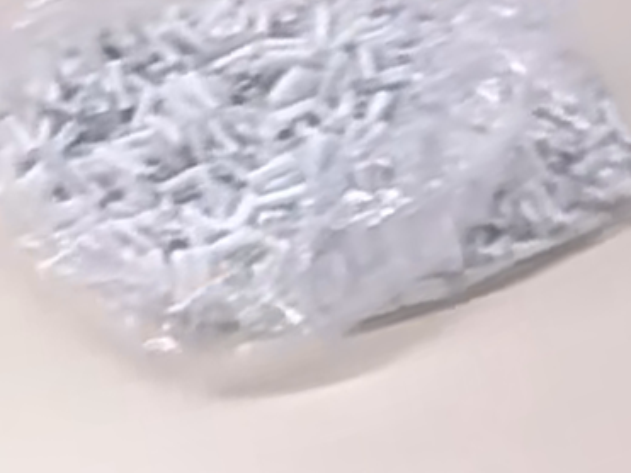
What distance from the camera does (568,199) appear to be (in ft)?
2.224

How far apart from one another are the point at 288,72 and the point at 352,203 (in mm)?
101

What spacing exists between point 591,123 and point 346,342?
169 mm

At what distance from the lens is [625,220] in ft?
2.259

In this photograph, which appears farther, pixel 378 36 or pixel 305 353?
pixel 378 36

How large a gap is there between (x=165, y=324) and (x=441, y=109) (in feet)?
0.543

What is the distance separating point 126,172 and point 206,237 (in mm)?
65

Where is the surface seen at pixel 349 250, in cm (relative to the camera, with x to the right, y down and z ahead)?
(1.6, 0.7, 63.9)

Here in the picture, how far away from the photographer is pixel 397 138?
2.147ft

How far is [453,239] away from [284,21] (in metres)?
0.151

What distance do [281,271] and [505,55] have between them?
5.93 inches

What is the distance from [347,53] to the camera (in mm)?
697

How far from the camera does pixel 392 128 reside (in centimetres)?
65.8

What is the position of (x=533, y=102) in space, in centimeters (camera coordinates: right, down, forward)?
(10.9, -6.7, 68.6)

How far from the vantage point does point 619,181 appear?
2.257 feet

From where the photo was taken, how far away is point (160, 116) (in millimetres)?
702

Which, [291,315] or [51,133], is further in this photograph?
[51,133]

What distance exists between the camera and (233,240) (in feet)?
2.125

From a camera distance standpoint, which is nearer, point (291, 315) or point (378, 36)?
point (291, 315)

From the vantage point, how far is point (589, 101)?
0.696 metres

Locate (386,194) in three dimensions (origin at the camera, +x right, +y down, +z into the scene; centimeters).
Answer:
(3.3, -1.9, 62.5)
